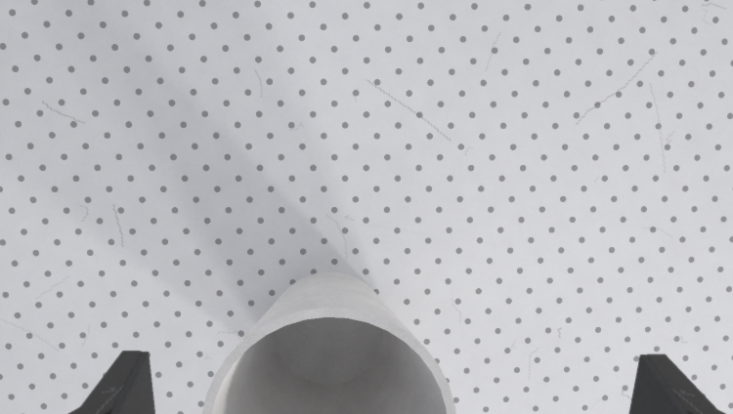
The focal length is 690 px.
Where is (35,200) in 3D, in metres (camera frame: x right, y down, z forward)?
(-0.150, -0.003, 0.314)

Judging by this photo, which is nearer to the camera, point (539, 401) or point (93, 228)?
point (93, 228)

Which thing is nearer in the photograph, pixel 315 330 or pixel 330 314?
pixel 330 314

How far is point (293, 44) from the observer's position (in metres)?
0.312

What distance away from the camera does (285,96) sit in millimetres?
315

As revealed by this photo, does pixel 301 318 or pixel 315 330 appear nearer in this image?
pixel 301 318

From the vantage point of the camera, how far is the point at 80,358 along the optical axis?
1.060 feet

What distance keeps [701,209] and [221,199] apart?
0.227m

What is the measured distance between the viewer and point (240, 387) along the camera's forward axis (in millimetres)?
255

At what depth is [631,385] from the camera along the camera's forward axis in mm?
339

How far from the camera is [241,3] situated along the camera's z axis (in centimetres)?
30.9

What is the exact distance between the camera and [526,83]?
1.049 feet

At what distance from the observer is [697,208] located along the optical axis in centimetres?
33.1

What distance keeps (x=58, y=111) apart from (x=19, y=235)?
6.0cm

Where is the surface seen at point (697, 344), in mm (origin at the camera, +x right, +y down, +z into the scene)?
(161, 67, 339)

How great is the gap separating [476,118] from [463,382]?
0.126 metres

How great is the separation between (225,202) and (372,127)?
0.076 meters

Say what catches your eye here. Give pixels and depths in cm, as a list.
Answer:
- cup [329, 373]: 32.6 cm
